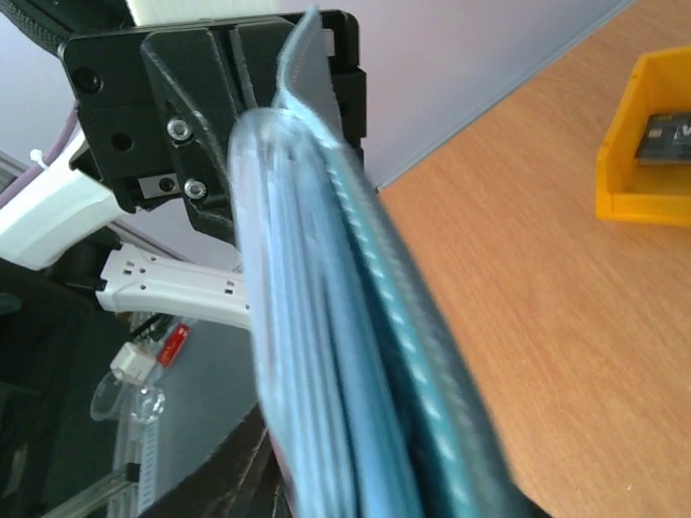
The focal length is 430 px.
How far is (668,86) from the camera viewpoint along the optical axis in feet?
1.460

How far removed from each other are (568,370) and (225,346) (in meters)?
0.550

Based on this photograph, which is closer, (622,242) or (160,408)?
(622,242)

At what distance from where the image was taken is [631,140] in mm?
444

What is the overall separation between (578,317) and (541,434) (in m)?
0.124

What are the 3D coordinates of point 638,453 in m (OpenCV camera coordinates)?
(0.250, 0.167, 0.355)

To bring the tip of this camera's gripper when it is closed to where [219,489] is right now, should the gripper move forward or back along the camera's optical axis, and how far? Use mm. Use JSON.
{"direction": "back", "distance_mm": 42}

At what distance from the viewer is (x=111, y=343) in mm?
2881

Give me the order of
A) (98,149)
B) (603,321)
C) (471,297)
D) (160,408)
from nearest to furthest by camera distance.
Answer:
1. (98,149)
2. (603,321)
3. (471,297)
4. (160,408)

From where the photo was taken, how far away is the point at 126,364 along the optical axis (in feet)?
2.687

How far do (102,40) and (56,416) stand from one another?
350.3 centimetres

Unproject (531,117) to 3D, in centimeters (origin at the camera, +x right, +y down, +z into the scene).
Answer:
(26.9, -19.7, 60.0)

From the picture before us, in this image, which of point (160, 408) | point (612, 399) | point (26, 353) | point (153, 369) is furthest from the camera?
point (26, 353)

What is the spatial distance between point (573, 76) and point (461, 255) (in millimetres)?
305

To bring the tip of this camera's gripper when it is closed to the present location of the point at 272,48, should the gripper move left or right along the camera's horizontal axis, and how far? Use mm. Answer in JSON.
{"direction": "left", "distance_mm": 21}

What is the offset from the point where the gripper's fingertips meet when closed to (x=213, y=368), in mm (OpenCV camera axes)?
(-228, 164, 650)

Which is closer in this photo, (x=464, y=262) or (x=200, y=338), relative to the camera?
(x=464, y=262)

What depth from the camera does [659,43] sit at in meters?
0.534

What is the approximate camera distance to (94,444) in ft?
7.960

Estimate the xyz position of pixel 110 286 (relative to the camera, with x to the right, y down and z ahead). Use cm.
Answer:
(-23.8, 3.2, 43.4)

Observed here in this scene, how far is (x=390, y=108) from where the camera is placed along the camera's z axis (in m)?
0.700

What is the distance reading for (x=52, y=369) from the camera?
325.7 cm

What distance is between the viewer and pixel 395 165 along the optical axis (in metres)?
0.776

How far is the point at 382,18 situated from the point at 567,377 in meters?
0.519

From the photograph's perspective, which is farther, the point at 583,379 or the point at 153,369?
the point at 153,369

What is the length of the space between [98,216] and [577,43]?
676mm

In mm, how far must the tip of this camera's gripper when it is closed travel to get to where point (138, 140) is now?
107
